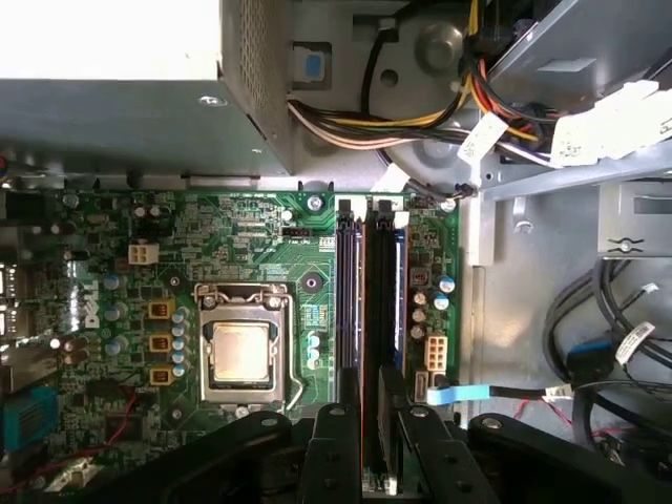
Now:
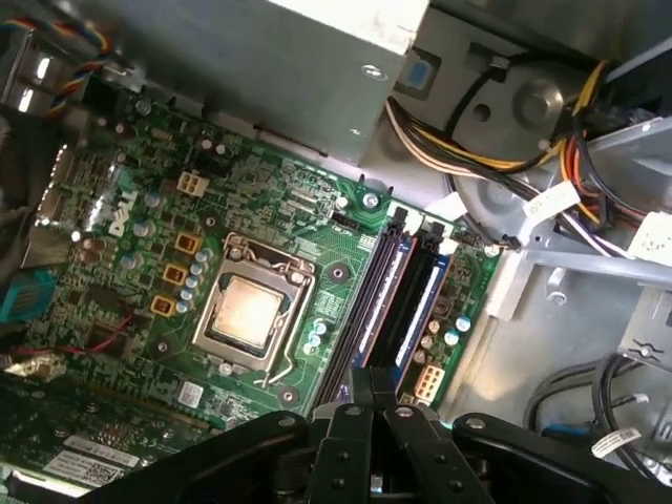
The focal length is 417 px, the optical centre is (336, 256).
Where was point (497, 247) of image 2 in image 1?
[452, 200]
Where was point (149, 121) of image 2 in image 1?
[81, 210]
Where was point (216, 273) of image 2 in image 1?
[198, 327]
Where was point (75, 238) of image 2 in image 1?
[55, 346]
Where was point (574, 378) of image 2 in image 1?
[577, 295]
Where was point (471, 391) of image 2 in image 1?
[485, 343]
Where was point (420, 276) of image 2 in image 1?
[388, 256]
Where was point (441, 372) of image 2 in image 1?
[444, 339]
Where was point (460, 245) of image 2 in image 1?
[415, 212]
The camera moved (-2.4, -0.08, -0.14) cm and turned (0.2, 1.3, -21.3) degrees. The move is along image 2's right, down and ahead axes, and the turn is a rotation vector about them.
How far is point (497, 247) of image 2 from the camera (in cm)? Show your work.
In image 1: (452, 200)
Lens distortion: small
Corrected for the turn = (452, 200) rotated by (-0.2, -1.3, 21.3) degrees = (454, 246)
Shift in x = 454 - 497 = -43 px
Pixels from centre = 454 - 336 = 118 px
Depth = (focal length · move right - pixels from centre · move ahead) / shift = (417 · (-2.4) - 118 · (-0.14)) / (-43) = (-1000.8 - (-16.52)) / (-43) = -984.28 / (-43) = 22.9 cm
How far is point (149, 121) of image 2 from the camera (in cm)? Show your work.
In image 1: (81, 210)
Lens distortion: small
Corrected for the turn = (81, 210) rotated by (-0.2, -1.3, 21.3) degrees = (103, 118)
Shift in x = 103 - 149 = -46 px
Pixels from centre = 103 - 336 = -233 px
Depth = (focal length · move right - pixels from centre · move ahead) / shift = (417 · (-2.4) - (-233) · (-0.14)) / (-46) = (-1000.8 - 32.62) / (-46) = -1033.42 / (-46) = 22.5 cm
